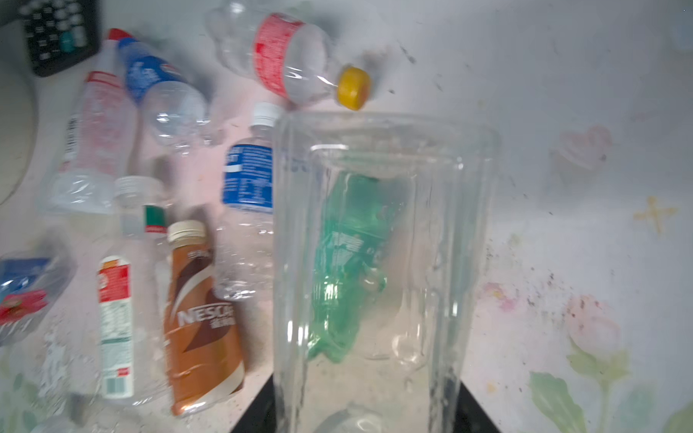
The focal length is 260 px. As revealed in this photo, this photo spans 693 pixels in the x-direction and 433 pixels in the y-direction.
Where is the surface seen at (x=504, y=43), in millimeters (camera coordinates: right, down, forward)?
(137, -140, 225)

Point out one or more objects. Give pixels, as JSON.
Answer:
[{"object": "clear bottle", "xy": [381, 233]}]

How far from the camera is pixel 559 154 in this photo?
20.4 centimetres

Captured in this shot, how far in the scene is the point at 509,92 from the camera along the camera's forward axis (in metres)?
0.220

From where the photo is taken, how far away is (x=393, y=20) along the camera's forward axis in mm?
257

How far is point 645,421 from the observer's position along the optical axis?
17.0 centimetres

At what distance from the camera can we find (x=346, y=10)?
0.272 m

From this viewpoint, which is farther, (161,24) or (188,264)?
(161,24)

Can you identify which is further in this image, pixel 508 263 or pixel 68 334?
pixel 68 334

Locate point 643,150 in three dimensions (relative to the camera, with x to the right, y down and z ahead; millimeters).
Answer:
(226, -48, 188)

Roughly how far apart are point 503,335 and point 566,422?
0.072 meters

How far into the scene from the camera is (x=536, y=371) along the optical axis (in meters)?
0.193

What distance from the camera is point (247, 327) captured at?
0.270 metres

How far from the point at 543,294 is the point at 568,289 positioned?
18 mm

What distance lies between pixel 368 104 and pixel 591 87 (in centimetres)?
18.2

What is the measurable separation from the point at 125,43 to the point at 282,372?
0.385 meters

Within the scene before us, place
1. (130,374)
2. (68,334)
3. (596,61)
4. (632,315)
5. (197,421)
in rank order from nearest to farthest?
(632,315)
(596,61)
(130,374)
(197,421)
(68,334)

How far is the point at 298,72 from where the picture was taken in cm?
22.5
